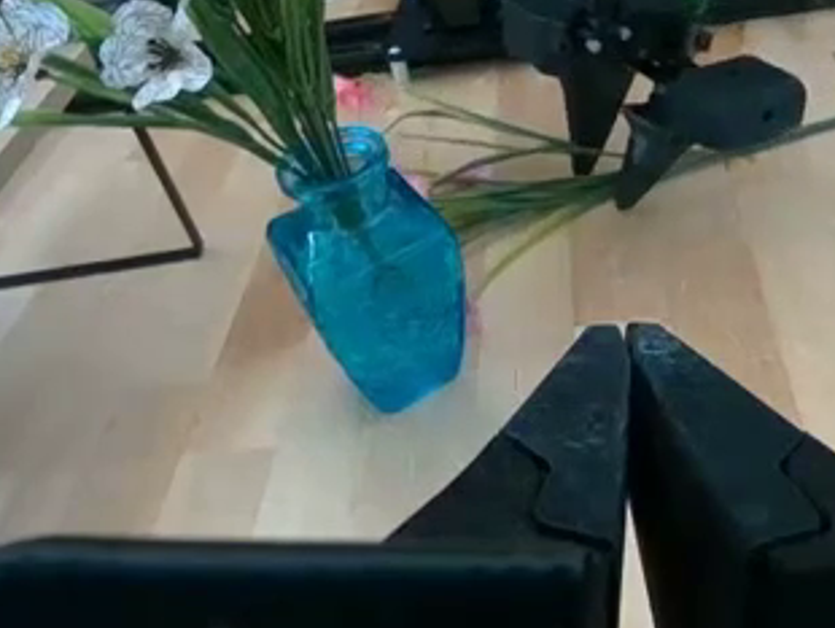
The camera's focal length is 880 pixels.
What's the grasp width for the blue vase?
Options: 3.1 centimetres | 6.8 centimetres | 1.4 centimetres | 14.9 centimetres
6.8 centimetres
